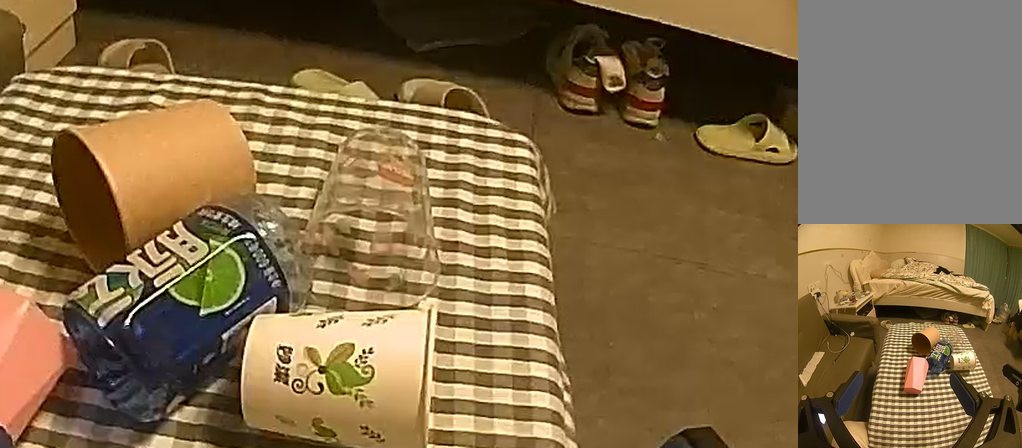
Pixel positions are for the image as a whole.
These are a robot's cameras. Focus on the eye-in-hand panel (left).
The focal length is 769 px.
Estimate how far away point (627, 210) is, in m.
1.301
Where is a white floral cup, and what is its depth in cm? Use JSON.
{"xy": [340, 379], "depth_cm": 31.1}
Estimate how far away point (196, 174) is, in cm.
39.0
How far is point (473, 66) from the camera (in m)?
1.613
